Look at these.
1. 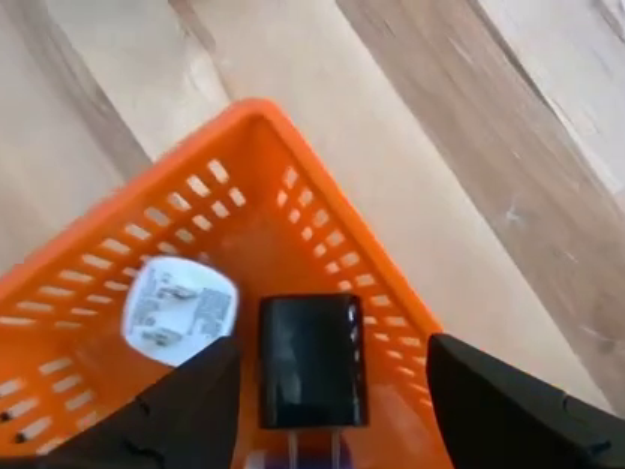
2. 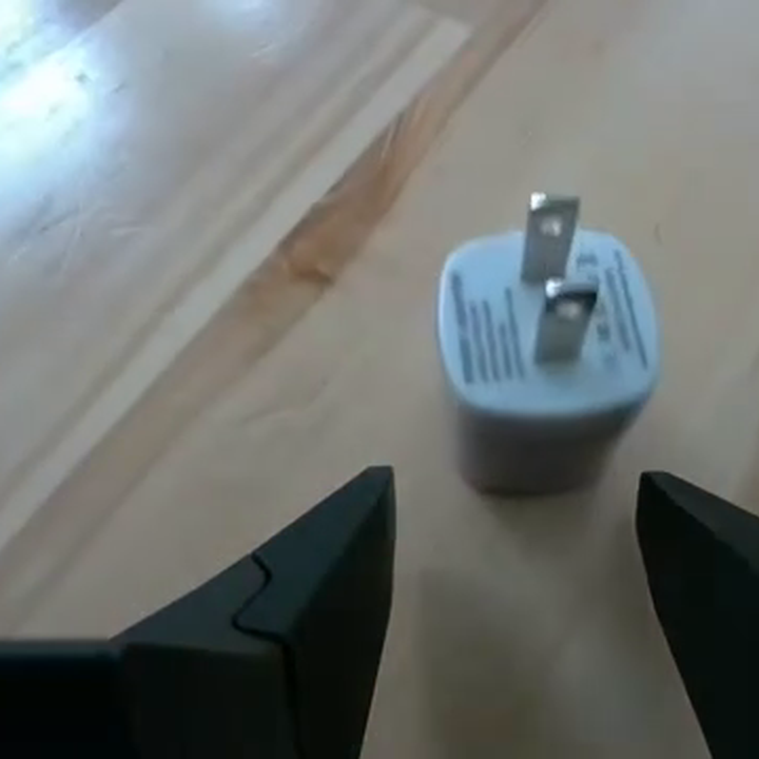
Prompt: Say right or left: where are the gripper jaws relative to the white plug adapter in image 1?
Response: right

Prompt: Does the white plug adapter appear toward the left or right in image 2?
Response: right

